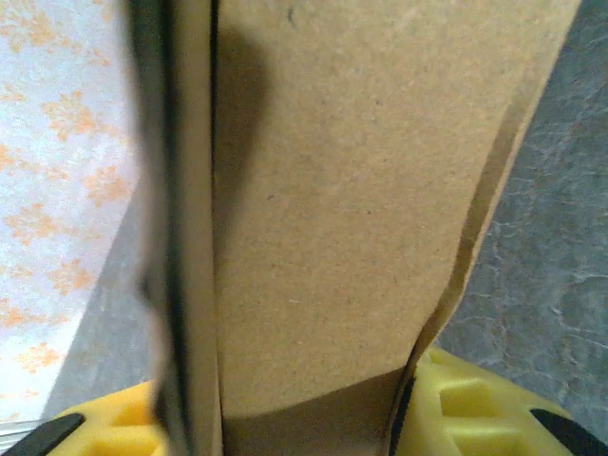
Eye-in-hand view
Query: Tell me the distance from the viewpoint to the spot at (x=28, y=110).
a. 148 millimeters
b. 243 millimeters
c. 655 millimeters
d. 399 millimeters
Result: d. 399 millimeters
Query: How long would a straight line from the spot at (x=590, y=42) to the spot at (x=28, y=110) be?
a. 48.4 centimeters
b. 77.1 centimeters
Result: a. 48.4 centimeters
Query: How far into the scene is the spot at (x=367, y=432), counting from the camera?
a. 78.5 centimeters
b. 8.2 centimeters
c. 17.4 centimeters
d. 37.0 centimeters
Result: b. 8.2 centimeters
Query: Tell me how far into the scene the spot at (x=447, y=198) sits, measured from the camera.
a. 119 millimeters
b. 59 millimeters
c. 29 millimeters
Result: b. 59 millimeters
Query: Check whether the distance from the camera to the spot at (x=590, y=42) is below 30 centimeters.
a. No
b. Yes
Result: b. Yes
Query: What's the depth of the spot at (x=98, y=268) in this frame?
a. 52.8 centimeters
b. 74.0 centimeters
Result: a. 52.8 centimeters
